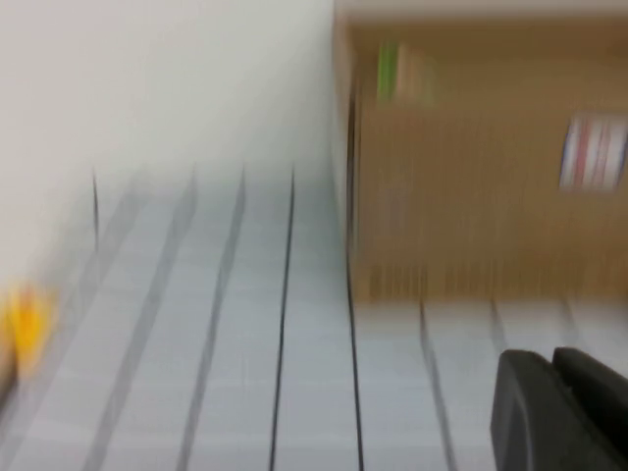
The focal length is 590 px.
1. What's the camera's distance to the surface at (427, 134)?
~34.7 centimeters.
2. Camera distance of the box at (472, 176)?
~36.3 centimeters.
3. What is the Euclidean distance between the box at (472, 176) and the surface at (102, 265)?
~29.1 centimeters.
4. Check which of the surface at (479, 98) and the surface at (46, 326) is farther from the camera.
The surface at (46, 326).
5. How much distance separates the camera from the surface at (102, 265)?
~47.2 centimeters.
